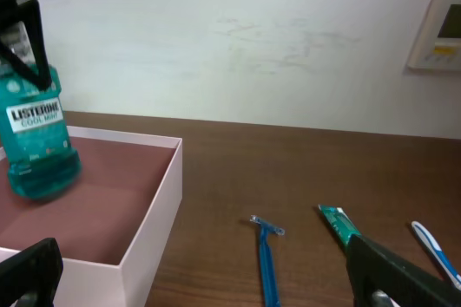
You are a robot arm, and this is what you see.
[request] Fingertips to the teal Listerine mouthwash bottle @ (26,107), what's the distance? Answer in metres.
[reply] 0.252 m
[request] Quick sanity check: is the toothbrush @ (425,237) closer than 0.7 m to the end effector tips?
[reply] yes
